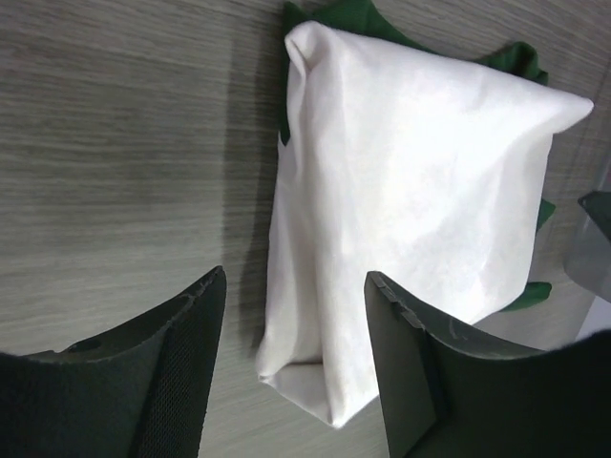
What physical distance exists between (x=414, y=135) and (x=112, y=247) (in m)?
0.156

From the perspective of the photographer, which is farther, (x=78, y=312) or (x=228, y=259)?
(x=228, y=259)

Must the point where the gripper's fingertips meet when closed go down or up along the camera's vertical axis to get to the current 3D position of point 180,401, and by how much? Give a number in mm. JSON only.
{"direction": "down", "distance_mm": 23}

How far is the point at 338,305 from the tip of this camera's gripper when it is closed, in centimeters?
4.0

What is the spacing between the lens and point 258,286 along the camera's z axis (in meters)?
0.220

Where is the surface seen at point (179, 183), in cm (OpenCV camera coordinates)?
(-5.9, -2.2, 17.3)

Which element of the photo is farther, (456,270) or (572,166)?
(572,166)

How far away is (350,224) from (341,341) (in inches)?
2.26

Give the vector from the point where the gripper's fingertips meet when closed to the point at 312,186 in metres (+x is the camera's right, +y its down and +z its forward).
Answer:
(0.006, -0.038, 0.016)

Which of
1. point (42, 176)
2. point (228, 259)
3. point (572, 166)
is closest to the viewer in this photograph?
point (42, 176)

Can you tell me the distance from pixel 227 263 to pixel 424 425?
14.2 centimetres

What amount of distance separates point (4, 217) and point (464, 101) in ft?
0.720

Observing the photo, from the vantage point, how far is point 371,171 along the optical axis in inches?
7.23

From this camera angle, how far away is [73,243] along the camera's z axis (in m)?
0.158

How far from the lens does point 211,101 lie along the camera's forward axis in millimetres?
168

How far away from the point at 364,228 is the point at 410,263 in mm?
52

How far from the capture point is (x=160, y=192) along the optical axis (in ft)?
0.558

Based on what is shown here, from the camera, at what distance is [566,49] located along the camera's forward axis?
301 millimetres

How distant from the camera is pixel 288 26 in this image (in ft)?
0.557

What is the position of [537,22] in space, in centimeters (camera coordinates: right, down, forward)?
(16.7, -15.1, 26.8)

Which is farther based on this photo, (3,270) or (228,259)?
(228,259)

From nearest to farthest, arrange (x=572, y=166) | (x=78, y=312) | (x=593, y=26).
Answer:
(x=78, y=312), (x=593, y=26), (x=572, y=166)

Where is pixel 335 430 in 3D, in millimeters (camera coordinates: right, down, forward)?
(25, 173, 322)

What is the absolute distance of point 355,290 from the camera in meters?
0.187

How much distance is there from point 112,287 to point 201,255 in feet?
0.144

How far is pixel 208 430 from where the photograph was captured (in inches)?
9.45

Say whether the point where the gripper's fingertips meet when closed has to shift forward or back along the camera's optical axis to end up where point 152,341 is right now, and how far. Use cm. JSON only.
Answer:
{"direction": "back", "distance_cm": 7.4}
